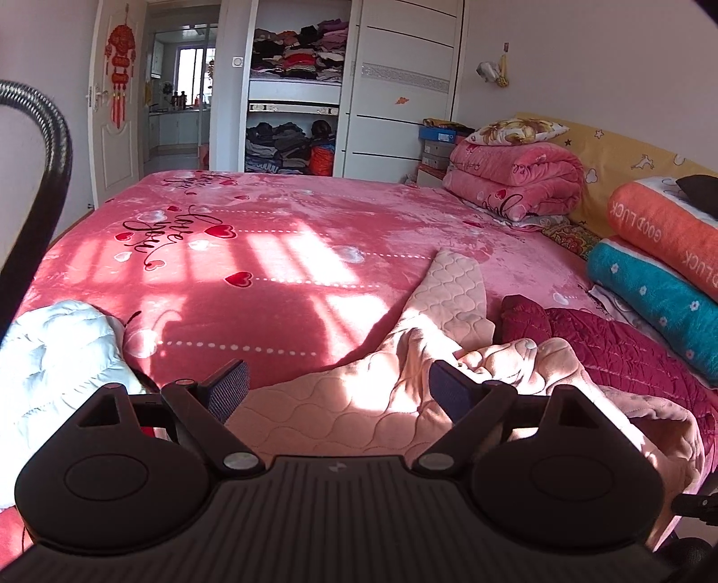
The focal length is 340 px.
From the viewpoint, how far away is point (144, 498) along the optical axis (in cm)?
4.4

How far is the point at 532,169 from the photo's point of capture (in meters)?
1.17

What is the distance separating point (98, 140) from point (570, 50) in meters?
2.98

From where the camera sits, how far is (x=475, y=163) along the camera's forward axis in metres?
1.43

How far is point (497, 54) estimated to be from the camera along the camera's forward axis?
1.73 m

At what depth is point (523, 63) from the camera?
1.53m

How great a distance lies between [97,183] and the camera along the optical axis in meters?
1.81

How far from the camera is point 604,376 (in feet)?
1.25

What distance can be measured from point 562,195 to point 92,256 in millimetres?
1662

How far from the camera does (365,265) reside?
68.0 centimetres

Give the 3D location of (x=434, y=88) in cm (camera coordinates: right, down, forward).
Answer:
(74.9, -156.5, 226.5)

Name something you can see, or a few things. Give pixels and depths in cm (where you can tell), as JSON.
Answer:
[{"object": "big quilted pink robe", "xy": [367, 404], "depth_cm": 34.4}, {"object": "dark red puffy jacket", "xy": [629, 350]}, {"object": "pale blue puffy coat", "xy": [54, 358]}, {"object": "red bed cover", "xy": [270, 251], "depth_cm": 68.1}]

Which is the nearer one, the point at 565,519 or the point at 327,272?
the point at 565,519

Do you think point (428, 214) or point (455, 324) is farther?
point (428, 214)

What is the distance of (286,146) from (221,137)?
0.55 m

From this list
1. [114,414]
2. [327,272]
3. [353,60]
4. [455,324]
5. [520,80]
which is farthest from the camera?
[353,60]

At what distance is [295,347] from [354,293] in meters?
0.18

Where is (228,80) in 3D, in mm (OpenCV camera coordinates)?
(-876, -1601, 2164)
